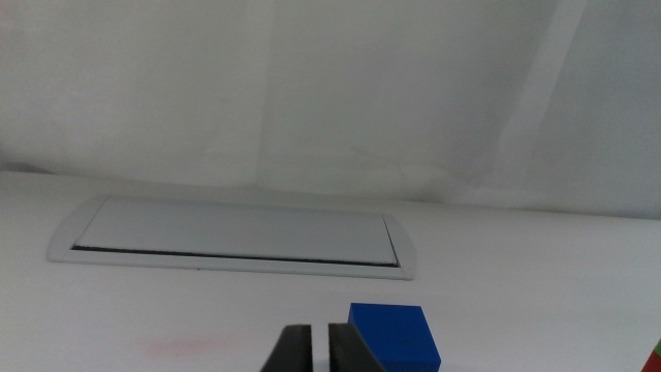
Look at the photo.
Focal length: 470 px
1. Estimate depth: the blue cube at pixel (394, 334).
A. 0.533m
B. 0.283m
B
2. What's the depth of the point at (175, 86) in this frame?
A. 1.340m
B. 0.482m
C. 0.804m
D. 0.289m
B
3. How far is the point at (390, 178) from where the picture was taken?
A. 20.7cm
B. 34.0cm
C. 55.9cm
C
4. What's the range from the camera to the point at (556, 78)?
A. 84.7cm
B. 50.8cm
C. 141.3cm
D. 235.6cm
B
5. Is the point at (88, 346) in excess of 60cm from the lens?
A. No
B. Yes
A
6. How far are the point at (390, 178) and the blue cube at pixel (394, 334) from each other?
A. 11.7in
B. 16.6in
A
